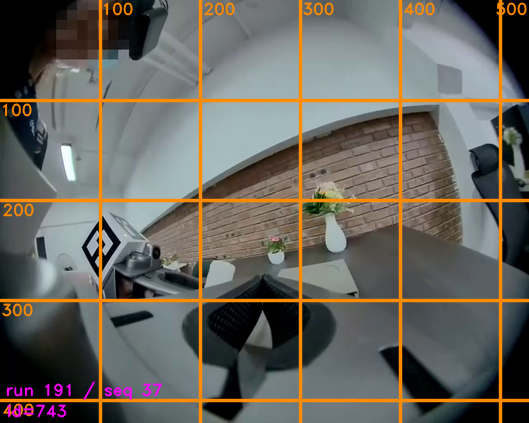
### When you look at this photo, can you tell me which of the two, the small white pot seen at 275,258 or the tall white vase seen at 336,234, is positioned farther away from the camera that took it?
The small white pot.

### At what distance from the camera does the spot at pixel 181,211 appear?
1261 mm.

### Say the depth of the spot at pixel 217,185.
1036 mm.

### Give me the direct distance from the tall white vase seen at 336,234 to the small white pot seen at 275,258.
337 mm.

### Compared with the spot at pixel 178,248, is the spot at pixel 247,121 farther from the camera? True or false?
False.

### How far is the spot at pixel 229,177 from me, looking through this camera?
978 mm.

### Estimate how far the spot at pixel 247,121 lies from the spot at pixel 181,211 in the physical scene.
1142 mm.

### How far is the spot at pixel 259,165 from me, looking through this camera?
871 mm.

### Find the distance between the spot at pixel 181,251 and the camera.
1338 mm.

